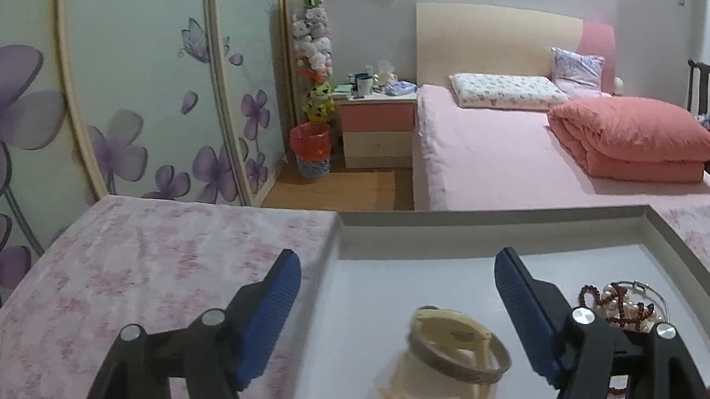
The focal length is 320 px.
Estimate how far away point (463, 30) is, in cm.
181.5
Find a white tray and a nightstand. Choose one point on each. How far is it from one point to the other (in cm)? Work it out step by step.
White tray: pixel (392, 264), depth ≈ 25.2 cm
Nightstand: pixel (378, 122), depth ≈ 182.0 cm
Offset across the image ≈ 38.9 cm
Depth offset = 182.0 − 25.2 = 156.8 cm
Straight-line distance = √(offset across the image² + depth offset²) = √(38.9² + 156.8²) = 161.6 cm
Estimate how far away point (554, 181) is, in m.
0.973
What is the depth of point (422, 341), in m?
0.146
